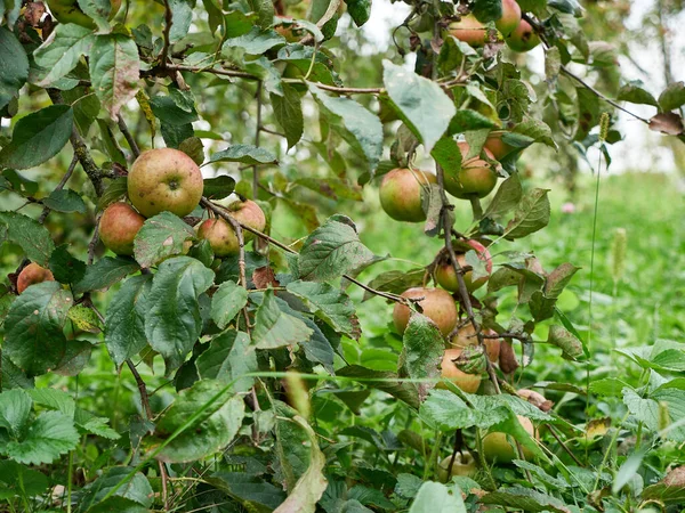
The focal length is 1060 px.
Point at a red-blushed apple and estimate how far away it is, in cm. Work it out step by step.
Pixel: (164, 182)
Opposite edges: (128, 180), (203, 186)
Apparent size = √((203 - 128)² + (186 - 180)²) = 75 px
Real size ≈ 6.4 cm
Depth = focal length · real size / apparent size = 1060 · 6.4 / 75 = 90.5 cm
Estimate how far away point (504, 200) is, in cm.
110.1
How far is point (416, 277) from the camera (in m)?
1.135
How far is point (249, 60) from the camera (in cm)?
85.5
